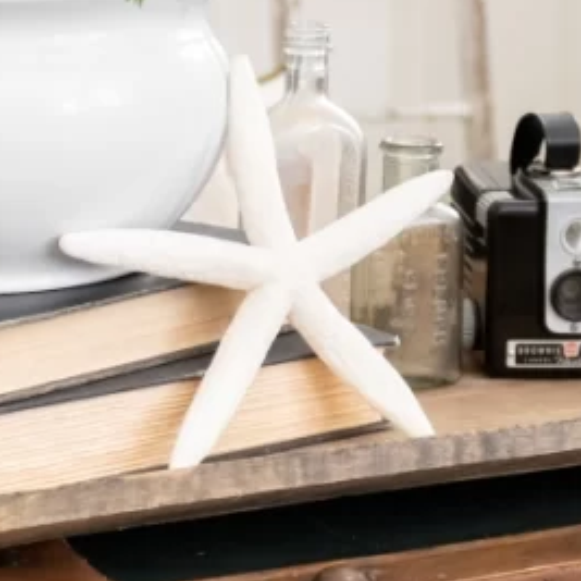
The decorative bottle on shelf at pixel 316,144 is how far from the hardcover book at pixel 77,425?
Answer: 0.35 m.
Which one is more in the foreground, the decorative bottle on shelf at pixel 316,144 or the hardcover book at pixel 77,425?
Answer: The hardcover book.
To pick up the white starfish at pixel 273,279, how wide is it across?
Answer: 0.21 m.
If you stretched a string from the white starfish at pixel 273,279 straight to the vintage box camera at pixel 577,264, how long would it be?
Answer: 0.23 m.
